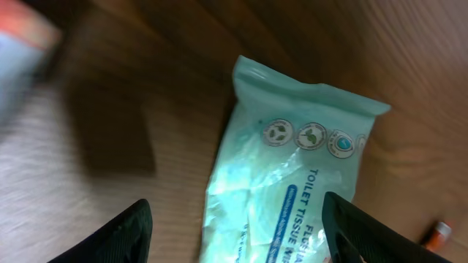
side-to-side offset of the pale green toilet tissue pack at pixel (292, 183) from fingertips 3.1 cm right
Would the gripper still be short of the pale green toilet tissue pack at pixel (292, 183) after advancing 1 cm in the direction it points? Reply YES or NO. YES
